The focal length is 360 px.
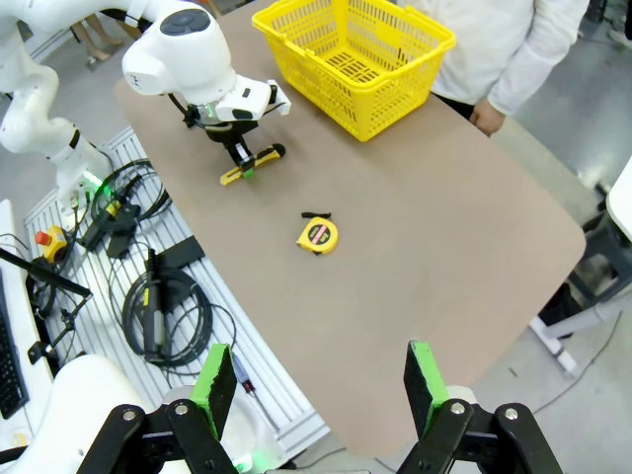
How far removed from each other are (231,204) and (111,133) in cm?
202.0

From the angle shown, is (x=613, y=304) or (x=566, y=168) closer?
(x=613, y=304)

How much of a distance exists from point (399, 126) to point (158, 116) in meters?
0.66

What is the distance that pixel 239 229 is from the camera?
0.69m

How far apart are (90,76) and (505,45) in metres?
3.39

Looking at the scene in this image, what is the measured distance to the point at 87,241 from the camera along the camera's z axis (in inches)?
35.29

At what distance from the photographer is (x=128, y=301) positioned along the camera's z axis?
31.68 inches

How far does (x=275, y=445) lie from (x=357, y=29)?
3.044 feet

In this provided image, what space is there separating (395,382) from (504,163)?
1.463 ft

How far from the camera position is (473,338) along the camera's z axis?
1.675 ft

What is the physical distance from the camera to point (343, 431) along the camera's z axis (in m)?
0.51

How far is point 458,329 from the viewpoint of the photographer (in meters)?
0.52

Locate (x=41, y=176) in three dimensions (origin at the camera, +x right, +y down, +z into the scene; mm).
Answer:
(-2038, -549, 2175)

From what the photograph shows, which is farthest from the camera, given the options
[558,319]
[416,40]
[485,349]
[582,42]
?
[582,42]

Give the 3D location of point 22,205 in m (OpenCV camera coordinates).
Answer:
(-2.181, -0.322, 2.104)

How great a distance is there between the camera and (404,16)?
0.60 meters

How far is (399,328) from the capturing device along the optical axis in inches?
21.58

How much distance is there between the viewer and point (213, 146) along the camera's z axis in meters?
0.80

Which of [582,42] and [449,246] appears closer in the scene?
[449,246]

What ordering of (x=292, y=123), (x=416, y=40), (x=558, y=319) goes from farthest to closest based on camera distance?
(x=558, y=319) > (x=292, y=123) > (x=416, y=40)

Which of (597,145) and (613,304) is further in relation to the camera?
(597,145)

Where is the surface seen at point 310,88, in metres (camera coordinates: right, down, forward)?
(0.002, -0.336, 0.708)

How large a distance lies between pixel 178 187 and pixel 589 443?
1869 millimetres
